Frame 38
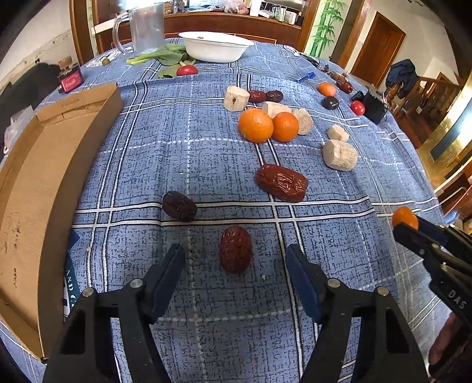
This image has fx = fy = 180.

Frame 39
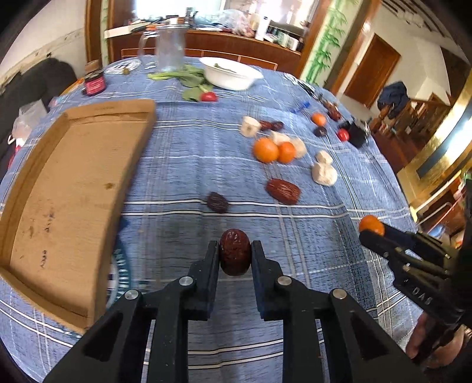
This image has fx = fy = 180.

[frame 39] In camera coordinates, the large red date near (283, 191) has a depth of 21.2 cm.
